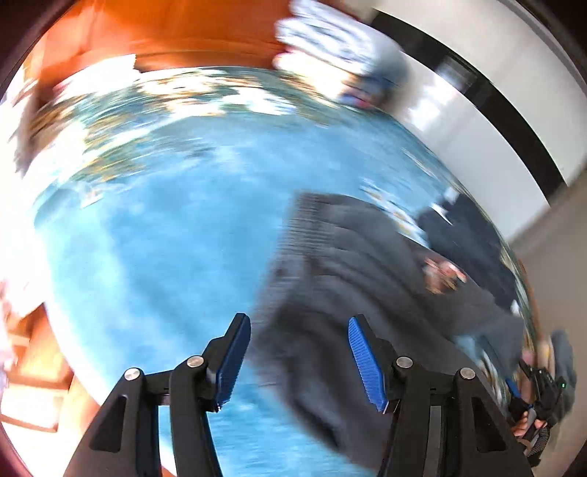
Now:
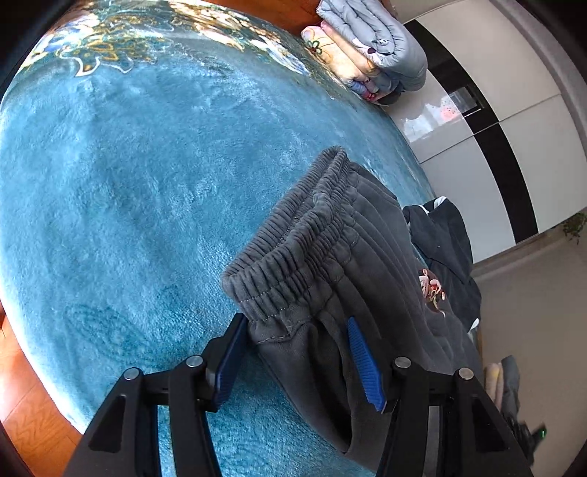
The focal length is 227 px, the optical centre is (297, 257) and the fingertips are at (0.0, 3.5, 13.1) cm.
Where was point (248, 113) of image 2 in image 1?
[239, 191]
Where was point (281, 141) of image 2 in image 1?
[274, 205]
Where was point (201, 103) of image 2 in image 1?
[196, 198]
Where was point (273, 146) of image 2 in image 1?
[267, 215]
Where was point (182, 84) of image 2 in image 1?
[175, 185]
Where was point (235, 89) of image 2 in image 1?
[224, 169]
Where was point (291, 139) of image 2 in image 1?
[283, 198]
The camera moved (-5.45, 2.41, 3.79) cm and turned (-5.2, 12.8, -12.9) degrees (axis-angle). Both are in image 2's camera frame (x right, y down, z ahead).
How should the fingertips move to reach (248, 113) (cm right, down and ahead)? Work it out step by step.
Match in image 1: (239, 191)
Lens distortion: too large to triangulate
Depth by eye ≈ 19.8 cm
Right of the camera ≈ -5.1 cm
Down from the camera ≈ -15.0 cm
Offset = (right, down, depth) - fingertips = (-5.1, -15.0, 19.8) - (0.0, 3.5, 13.1) = (-5.1, -18.5, 6.7) cm
If I closed now, would that point be between the fingertips? no
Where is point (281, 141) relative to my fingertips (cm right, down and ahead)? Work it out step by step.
Match in image 1: (274, 205)
Lens distortion: small
Without the rotation = (274, 205) rotated by (5.2, -12.8, 12.9) degrees = (236, 170)
Shift in x = 236 - 281 = -45 px
Pixels from centre = 236 - 297 = -61 px
Depth = (focal length × move right - pixels from centre × move ahead) / shift = (227 × (-5.45) - (-61) × 3.79) / (-45) = (-1237.15 - (-231.19)) / (-45) = -1005.96 / (-45) = 22.4 cm
Right of the camera ≈ -1.7 cm
Down from the camera ≈ -12.8 cm
Offset = (right, down, depth) - fingertips = (-1.7, -12.8, 22.4) - (0.0, 3.5, 13.1) = (-1.7, -16.3, 9.3) cm
If I closed now, would that point be between the fingertips? no
